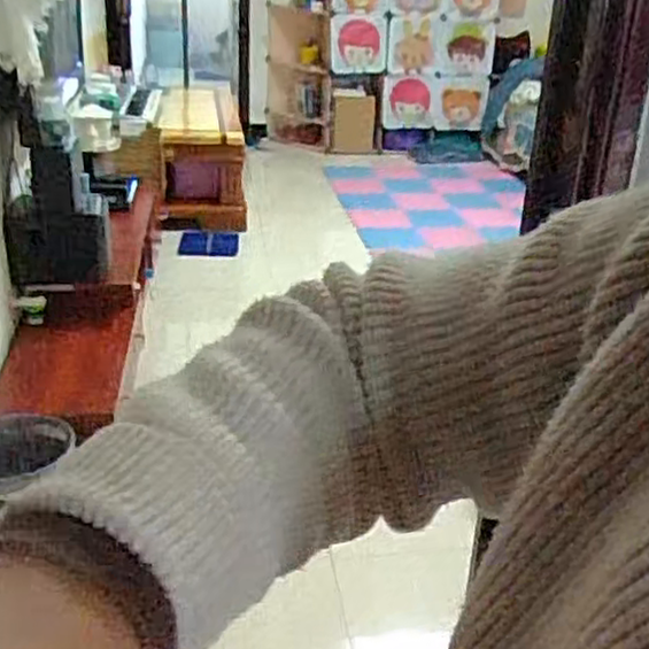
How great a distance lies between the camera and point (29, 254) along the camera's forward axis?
2.215 meters

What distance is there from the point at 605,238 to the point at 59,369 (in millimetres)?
2261

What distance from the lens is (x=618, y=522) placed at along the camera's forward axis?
0.215 metres

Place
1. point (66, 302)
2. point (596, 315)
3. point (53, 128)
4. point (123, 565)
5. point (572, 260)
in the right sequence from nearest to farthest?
1. point (123, 565)
2. point (596, 315)
3. point (572, 260)
4. point (53, 128)
5. point (66, 302)

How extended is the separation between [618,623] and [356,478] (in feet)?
0.442

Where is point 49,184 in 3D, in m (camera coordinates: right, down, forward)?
(-0.725, -0.373, 2.213)

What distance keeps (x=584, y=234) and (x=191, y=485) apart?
0.164 metres

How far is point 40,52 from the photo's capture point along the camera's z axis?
6.407 ft

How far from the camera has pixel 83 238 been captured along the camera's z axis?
2298mm

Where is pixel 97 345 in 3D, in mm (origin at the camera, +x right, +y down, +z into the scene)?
(-664, 59, 2461)

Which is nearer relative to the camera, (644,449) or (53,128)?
(644,449)

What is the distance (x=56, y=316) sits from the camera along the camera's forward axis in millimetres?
2343

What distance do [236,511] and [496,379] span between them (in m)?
0.118

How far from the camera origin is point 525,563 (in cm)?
23.5

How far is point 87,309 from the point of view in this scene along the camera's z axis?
240.2 cm

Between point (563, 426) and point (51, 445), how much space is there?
66.25 inches

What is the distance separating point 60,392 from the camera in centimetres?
239.2

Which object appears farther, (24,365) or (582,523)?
(24,365)

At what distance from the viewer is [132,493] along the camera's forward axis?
246 millimetres

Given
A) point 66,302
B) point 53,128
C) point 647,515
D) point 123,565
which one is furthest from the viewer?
point 66,302

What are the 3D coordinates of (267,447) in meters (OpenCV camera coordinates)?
(-0.020, 0.043, 0.291)

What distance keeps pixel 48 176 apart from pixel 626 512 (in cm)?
219.0
